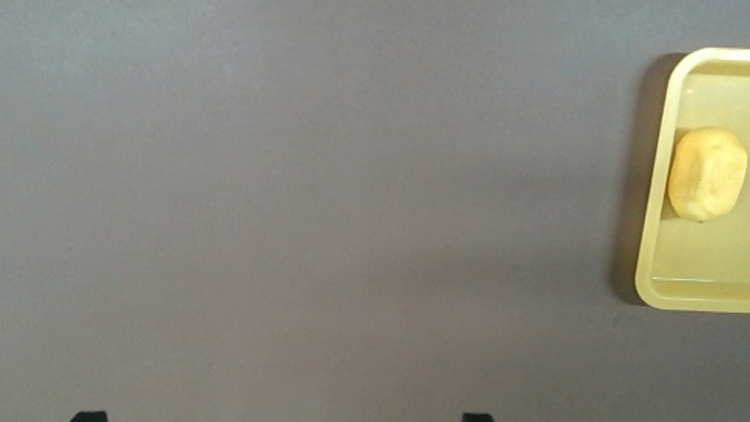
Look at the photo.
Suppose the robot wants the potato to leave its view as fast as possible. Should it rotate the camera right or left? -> left
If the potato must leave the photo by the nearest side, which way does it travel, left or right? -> right
